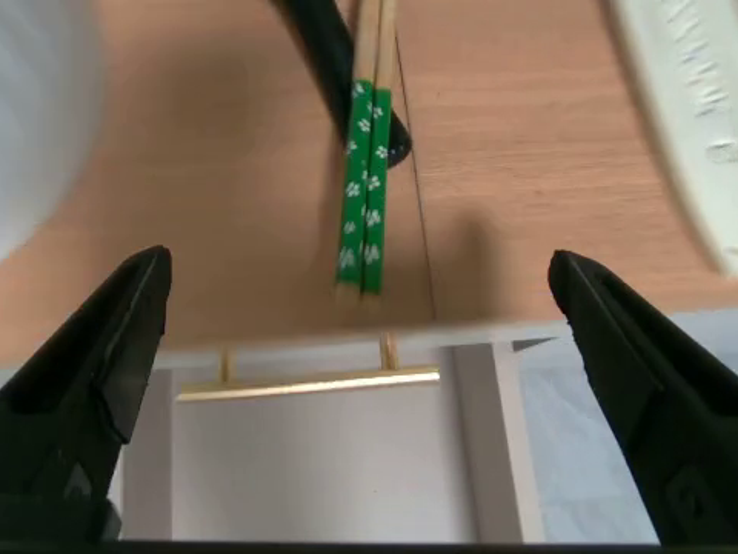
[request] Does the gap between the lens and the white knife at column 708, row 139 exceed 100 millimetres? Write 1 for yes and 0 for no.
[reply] 1
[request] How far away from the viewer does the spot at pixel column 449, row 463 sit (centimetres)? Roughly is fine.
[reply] It's roughly 57 centimetres from the lens.
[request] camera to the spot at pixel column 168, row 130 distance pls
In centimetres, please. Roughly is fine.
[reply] Its depth is about 19 centimetres.
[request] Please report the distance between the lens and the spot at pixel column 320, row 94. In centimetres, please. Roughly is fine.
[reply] About 20 centimetres from the camera.
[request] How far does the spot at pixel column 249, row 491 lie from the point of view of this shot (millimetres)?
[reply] It's 535 millimetres away.
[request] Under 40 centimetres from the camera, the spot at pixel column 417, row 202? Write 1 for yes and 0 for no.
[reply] 1
